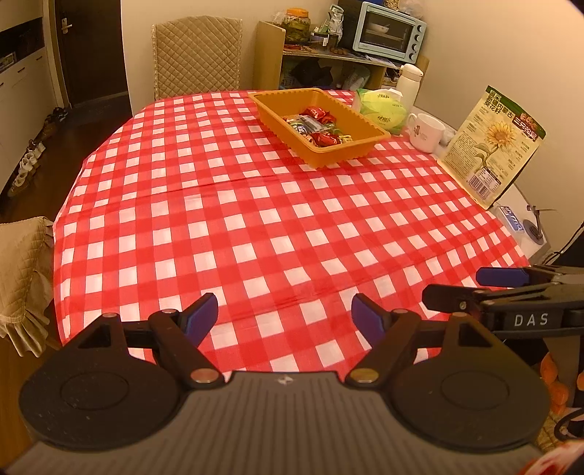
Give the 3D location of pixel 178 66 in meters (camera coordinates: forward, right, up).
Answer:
(1.046, -0.506, 0.780)

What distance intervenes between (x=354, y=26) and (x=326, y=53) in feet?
0.82

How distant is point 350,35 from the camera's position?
3.714 ft

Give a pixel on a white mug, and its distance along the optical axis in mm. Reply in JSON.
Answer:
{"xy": [425, 132], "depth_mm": 598}

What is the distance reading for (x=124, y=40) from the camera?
3.188ft

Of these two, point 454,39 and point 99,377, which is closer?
point 99,377

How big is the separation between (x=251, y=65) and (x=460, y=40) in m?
1.20

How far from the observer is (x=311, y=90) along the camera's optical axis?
0.65m

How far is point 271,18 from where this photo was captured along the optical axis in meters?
1.16

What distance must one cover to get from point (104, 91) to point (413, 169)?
3.25 m

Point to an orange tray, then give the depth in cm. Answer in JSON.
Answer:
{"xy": [365, 146], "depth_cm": 53.3}

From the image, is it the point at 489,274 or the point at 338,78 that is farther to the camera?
the point at 338,78

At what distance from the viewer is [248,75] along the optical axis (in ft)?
4.61

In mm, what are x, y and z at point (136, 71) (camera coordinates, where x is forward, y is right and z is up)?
(1137, -818, 877)

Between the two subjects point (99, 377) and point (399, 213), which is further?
point (399, 213)

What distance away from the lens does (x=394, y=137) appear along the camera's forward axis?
66.6 centimetres

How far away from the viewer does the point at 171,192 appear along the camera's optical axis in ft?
1.38

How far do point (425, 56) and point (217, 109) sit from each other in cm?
135.5

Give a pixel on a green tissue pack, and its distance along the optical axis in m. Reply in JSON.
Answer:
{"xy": [383, 110], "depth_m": 0.627}

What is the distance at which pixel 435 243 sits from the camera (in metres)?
0.42

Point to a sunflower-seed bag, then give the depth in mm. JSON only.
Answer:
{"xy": [493, 146], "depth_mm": 483}

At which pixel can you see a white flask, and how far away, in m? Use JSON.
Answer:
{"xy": [409, 82], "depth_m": 0.655}
